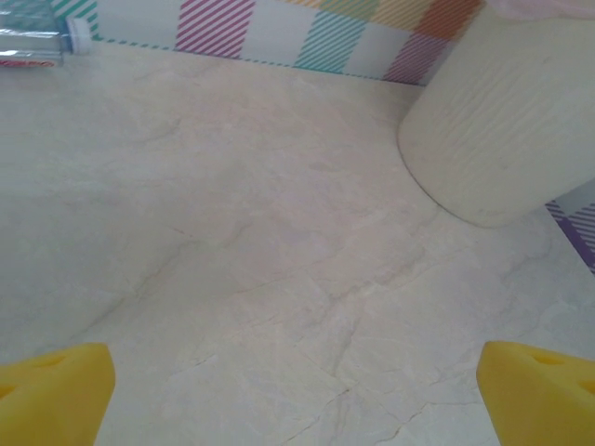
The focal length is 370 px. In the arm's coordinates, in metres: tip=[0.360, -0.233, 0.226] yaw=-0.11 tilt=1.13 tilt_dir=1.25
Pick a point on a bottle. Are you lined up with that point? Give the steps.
Bottle: at (35, 39)
Spot straight below the gripper: (175, 441)
Offset right in the picture ≈ -0.189 m
Offset up in the picture ≈ 0.314 m
Picture right, in the arm's axes = (cos(yaw), sin(yaw)) = (cos(-0.11), sin(-0.11)) = (0.994, -0.110)
Picture up, in the arm's axes = (-sin(yaw), cos(yaw)) = (0.110, 0.994)
Move = offset right · picture right + offset up · picture up = -0.189 · (0.994, -0.110) + 0.314 · (0.110, 0.994) = (-0.153, 0.333) m
Target = tip + move = (0.360, -0.233) + (-0.153, 0.333) = (0.207, 0.100) m
Distance to move = √((-0.153)² + 0.333²) = 0.366 m
Lined up (within 0.02 m)? 0.366 ≥ 0.02, so no
